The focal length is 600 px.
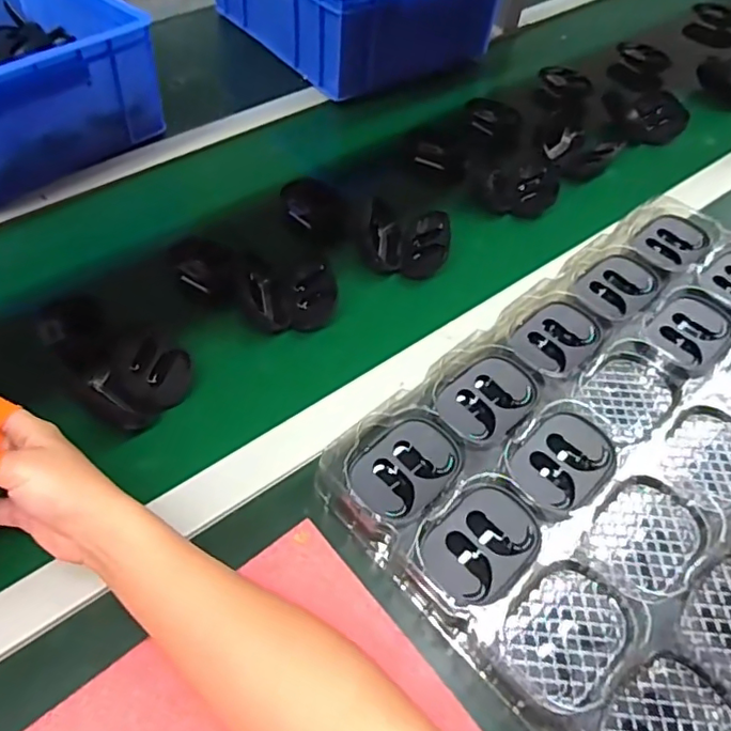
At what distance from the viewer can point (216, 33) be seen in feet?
3.242

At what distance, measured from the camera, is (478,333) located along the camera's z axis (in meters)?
0.542

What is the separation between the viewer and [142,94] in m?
0.684

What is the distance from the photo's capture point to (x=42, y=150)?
2.082 ft

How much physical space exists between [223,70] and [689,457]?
3.090ft

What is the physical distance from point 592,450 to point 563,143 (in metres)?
0.459

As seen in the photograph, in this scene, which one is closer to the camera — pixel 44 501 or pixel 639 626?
pixel 44 501

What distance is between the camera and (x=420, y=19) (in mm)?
796

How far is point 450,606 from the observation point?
1.341 ft

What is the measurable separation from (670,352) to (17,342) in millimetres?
575

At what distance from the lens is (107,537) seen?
0.379 m

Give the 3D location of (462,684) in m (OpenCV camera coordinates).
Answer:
(0.059, 0.204, 0.408)

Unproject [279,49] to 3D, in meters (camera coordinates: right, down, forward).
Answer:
(-0.131, -0.473, 0.857)

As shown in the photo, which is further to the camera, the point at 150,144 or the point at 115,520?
the point at 150,144

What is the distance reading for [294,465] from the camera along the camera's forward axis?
1.589ft

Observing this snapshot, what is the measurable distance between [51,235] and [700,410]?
2.185ft

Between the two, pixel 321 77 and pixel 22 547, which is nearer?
pixel 22 547

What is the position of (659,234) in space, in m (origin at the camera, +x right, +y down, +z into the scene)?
(0.295, -0.136, 0.640)

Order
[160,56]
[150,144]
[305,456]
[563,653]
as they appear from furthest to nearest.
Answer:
1. [160,56]
2. [150,144]
3. [305,456]
4. [563,653]

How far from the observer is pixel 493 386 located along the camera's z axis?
1.677ft

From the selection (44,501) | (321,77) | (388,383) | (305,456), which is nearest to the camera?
(44,501)

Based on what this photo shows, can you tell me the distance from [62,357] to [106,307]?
68 millimetres

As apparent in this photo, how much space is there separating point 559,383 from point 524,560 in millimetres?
158
